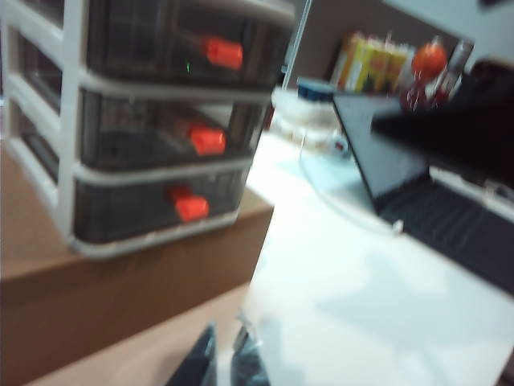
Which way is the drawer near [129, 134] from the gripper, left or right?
left

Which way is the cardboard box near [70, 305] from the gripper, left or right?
left

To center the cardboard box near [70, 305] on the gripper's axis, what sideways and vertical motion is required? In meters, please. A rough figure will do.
left: 0.11 m, down: 0.10 m

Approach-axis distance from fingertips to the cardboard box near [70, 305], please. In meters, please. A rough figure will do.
0.10 m

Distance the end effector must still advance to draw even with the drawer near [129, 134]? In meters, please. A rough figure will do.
0.14 m

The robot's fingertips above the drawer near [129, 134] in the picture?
no

